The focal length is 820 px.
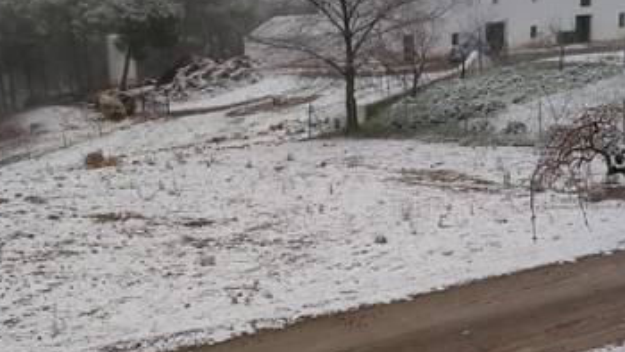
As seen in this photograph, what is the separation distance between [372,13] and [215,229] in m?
16.0

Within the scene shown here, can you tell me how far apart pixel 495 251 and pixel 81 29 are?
170ft

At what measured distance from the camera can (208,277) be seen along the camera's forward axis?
54.8 ft

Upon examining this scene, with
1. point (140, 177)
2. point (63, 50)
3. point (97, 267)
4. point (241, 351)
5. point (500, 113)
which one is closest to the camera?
point (241, 351)

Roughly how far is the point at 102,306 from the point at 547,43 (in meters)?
48.6

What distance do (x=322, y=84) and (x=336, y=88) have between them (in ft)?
4.11

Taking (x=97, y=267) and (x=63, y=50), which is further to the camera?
(x=63, y=50)

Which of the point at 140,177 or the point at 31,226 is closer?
the point at 31,226

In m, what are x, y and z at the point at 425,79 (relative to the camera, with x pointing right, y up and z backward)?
(6.07, 5.14, -43.83)

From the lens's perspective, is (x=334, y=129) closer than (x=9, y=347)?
No

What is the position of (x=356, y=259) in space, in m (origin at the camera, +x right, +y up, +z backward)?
(0.95, -1.81, -17.55)

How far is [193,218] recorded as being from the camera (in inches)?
848

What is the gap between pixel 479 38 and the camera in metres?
53.8

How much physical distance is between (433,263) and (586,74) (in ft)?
70.9

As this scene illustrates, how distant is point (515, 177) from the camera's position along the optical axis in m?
24.9

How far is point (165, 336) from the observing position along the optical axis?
13731 millimetres

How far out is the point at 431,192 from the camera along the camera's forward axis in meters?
23.7

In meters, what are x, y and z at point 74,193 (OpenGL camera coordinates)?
(-6.86, -0.52, -23.51)

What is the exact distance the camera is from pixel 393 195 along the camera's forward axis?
23.3m

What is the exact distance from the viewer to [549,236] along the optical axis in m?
18.4

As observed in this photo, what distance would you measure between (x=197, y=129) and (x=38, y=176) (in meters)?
16.0

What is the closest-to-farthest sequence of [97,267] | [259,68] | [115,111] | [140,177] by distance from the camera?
[97,267]
[140,177]
[115,111]
[259,68]

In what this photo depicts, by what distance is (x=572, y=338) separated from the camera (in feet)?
41.3
